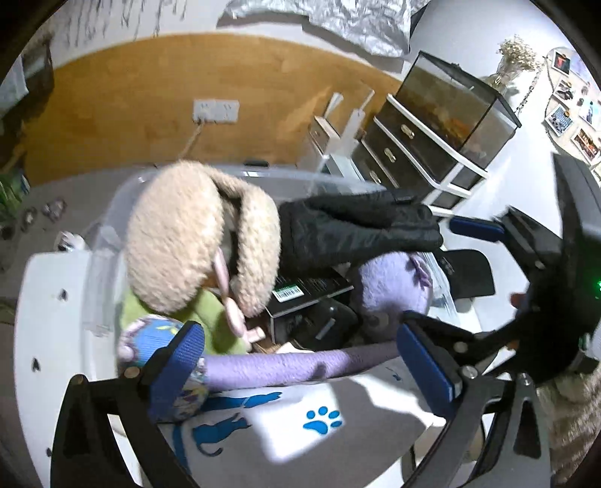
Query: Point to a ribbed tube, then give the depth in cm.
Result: I can't find the ribbed tube in this picture.
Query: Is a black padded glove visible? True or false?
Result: true
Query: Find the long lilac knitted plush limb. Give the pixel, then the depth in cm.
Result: column 300, row 366, 17.5 centimetres
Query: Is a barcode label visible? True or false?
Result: true
